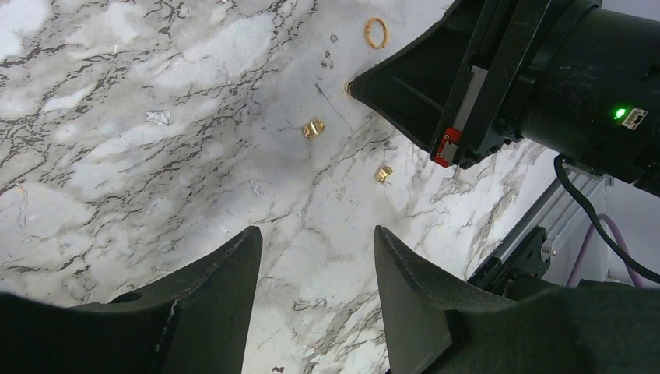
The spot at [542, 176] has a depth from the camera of 17 in.
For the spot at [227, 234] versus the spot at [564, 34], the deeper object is the spot at [227, 234].
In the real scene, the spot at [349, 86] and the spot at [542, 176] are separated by 13 in, point to point.
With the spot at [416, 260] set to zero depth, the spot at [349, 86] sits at 5 in.
